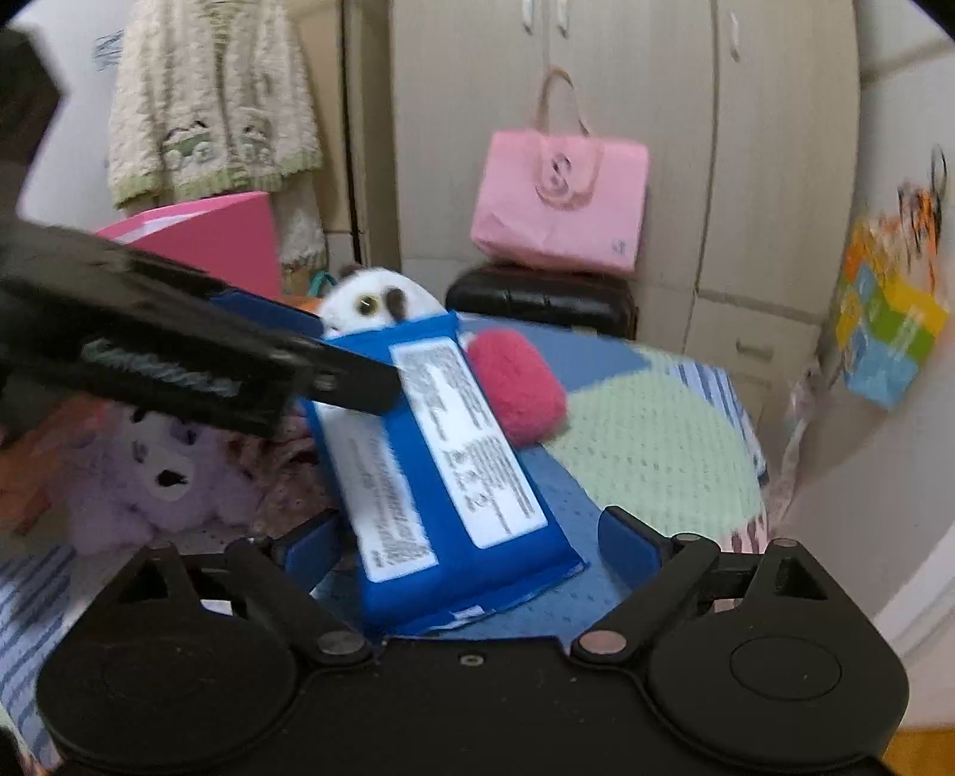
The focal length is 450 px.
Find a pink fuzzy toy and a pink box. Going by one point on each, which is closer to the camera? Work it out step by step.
Pink fuzzy toy: pixel (525, 394), depth ~ 20.2 cm
Pink box: pixel (220, 235), depth ~ 26.5 cm
Compare the depths: 20.2 < 26.5
Closer to the camera: pink fuzzy toy
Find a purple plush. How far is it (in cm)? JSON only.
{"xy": [150, 475], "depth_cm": 15.1}
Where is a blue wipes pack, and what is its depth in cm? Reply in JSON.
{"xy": [459, 537], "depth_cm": 14.8}
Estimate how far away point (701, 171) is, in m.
0.721
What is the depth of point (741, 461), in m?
0.212
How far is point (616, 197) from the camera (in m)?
0.713
